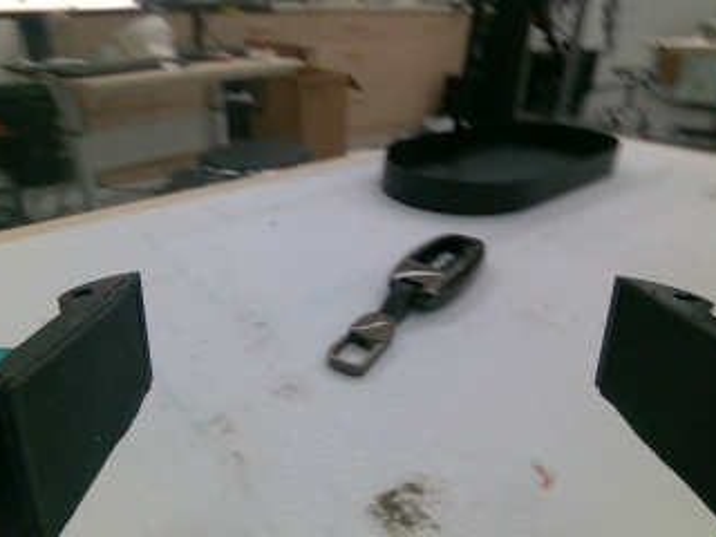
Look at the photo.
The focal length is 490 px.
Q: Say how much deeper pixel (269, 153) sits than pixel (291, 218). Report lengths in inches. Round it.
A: 37 inches.
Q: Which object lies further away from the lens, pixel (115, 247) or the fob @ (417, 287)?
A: Pixel (115, 247).
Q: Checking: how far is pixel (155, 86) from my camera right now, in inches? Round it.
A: 54 inches.
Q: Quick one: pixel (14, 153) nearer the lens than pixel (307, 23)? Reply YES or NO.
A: YES.
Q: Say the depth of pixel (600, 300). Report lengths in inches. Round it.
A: 12 inches.
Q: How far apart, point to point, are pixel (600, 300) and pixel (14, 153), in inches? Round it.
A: 102 inches.
